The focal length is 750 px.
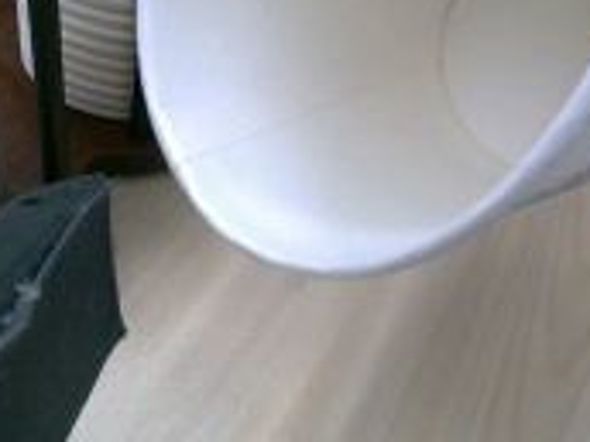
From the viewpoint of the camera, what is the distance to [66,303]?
0.269 feet

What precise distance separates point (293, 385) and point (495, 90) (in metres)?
0.103

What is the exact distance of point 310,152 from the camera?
113 millimetres

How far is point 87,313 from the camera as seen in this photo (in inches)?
3.46

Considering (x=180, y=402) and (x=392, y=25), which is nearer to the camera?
(x=392, y=25)

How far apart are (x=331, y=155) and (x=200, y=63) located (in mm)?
25

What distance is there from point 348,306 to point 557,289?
0.073 metres

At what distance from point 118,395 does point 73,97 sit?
94 millimetres

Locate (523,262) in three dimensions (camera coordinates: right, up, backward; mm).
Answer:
(76, -14, -247)

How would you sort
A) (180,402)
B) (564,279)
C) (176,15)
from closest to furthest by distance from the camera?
1. (176,15)
2. (180,402)
3. (564,279)

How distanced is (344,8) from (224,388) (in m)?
0.112

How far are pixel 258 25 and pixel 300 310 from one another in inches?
4.67

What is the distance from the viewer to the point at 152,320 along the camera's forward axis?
20.6 cm

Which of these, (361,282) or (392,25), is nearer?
(392,25)

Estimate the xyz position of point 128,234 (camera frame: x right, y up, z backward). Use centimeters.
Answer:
(-4.9, -0.4, -22.2)

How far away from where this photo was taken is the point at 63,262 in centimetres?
8.0

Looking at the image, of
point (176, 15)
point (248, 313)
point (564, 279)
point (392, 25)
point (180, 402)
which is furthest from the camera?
point (564, 279)

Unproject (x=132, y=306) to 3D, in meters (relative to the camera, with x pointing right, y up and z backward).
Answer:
(-0.044, -0.023, -0.207)

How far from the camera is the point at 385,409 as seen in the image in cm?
20.3

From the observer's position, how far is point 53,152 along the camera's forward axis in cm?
18.8

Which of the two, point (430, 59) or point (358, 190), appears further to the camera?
point (430, 59)

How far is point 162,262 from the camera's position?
0.716 ft

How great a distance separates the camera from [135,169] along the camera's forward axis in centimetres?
23.4
